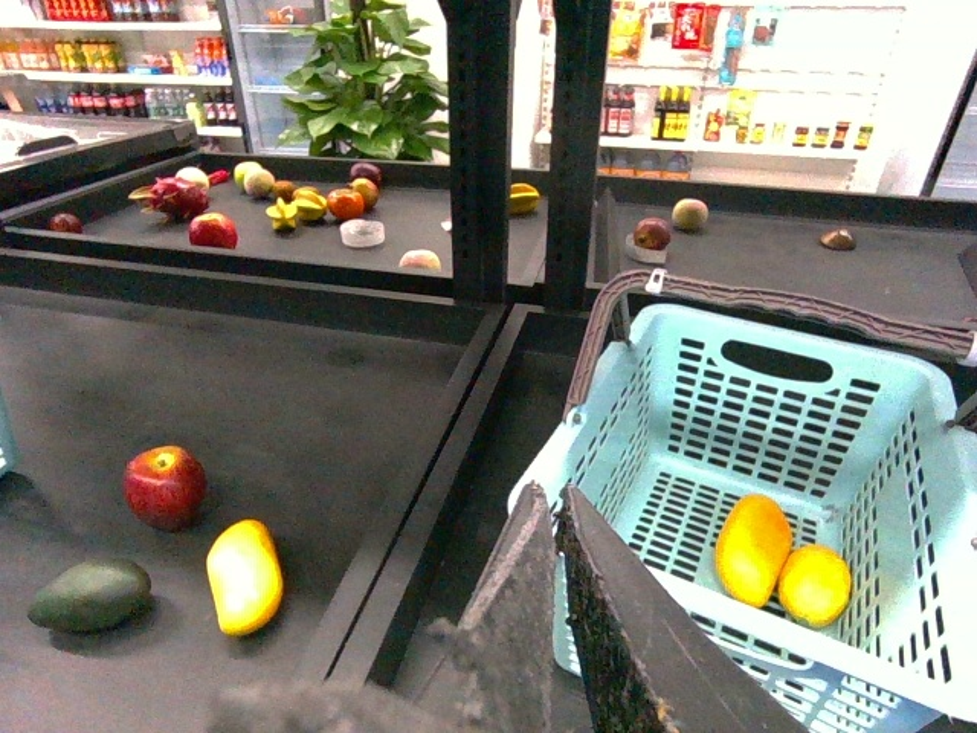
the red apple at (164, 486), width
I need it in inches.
3.1

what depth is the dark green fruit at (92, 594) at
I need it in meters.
0.515

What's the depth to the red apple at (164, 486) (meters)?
0.596

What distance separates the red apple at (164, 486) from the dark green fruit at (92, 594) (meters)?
0.114

